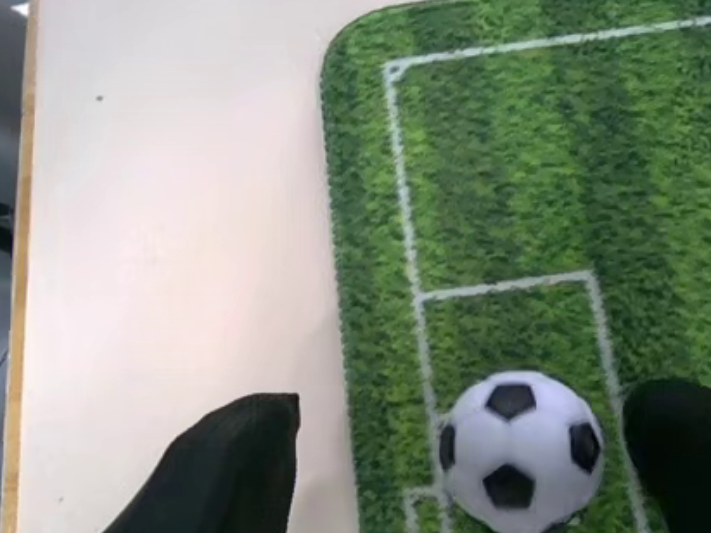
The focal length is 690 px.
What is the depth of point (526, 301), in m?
0.116
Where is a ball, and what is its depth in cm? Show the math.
Pixel: (519, 443)
Edges: (453, 407), (591, 499)
Span in pixels = sqrt((591 - 453)^2 + (499 - 407)^2) = 166 px
Real span: about 2.4 cm
Distance = focal length * real span / span in pixels = 690 * 2.4 / 166 = 10.0 cm
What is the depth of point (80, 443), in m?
0.117
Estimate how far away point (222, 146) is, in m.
0.132
